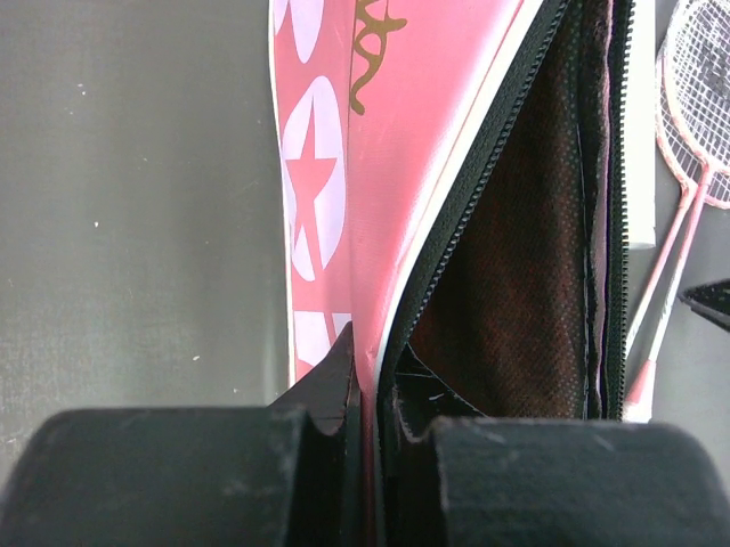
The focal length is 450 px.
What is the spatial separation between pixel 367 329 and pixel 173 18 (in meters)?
0.303

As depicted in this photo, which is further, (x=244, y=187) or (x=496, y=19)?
(x=244, y=187)

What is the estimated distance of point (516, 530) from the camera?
2.9cm

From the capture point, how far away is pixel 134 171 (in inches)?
11.35

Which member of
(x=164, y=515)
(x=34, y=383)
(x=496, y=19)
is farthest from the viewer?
(x=34, y=383)

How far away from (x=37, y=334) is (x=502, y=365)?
0.276 metres

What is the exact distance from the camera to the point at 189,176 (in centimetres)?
29.9

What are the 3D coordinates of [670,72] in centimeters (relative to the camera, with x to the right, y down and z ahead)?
(29.6, -20.0, 43.6)

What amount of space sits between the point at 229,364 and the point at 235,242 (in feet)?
0.276

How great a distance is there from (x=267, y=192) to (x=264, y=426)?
298 mm

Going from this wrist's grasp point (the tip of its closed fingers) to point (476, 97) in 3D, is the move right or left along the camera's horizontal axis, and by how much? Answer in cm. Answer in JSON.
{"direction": "right", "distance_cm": 1.8}

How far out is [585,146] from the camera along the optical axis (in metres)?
0.114

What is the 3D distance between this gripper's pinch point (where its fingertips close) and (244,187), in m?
0.201

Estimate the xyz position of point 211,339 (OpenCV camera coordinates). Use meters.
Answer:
(-0.108, 0.044, 0.302)

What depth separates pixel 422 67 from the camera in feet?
0.297

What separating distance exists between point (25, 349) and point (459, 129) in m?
0.301

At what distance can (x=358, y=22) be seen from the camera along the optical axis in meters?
0.113

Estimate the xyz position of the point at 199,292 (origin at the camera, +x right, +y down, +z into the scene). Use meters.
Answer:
(-0.116, 0.012, 0.300)

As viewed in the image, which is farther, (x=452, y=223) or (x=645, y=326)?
(x=645, y=326)

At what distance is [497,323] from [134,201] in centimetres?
25.0

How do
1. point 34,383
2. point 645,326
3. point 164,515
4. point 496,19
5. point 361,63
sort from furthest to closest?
point 645,326, point 34,383, point 361,63, point 496,19, point 164,515

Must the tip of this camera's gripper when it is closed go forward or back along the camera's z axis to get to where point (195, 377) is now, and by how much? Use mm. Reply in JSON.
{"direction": "forward", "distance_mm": 149}

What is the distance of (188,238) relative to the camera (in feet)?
0.979

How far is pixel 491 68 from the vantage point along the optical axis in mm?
80

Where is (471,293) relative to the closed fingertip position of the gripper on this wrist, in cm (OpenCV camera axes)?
(3.3, -1.3, 0.2)

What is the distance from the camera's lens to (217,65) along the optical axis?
1.004ft

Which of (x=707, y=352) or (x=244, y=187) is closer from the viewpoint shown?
(x=244, y=187)
